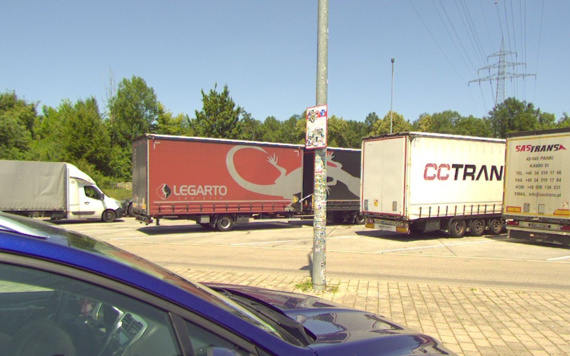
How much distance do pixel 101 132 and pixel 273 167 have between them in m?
22.8

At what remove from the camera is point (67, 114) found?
119ft

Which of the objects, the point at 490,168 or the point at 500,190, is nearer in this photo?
the point at 500,190

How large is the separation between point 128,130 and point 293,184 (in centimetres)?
2491

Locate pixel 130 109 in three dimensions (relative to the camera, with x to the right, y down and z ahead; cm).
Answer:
(-1471, -623, 4011)

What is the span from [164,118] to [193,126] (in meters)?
5.05

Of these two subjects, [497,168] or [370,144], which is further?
[497,168]

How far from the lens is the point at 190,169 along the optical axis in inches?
712

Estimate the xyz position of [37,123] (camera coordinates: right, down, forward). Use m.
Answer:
(-25.40, -5.37, 42.53)

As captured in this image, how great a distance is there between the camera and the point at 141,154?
57.2ft

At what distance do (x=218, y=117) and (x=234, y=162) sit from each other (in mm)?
25213

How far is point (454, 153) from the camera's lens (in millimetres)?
17549

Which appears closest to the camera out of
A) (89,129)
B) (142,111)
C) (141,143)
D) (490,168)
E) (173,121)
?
(141,143)

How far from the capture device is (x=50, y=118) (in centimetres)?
4148

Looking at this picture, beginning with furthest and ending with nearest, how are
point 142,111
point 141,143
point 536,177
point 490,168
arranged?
point 142,111
point 490,168
point 141,143
point 536,177

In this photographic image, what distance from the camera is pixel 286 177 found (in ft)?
68.3

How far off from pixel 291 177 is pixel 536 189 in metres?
10.2

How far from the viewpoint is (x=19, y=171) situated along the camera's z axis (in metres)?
20.6

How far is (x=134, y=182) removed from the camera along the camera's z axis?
18.3 metres

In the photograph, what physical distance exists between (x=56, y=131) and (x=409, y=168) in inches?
1422

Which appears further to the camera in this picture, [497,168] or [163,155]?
[497,168]

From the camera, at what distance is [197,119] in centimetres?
4685

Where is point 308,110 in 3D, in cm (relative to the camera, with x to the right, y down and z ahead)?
(35, -100, 671)
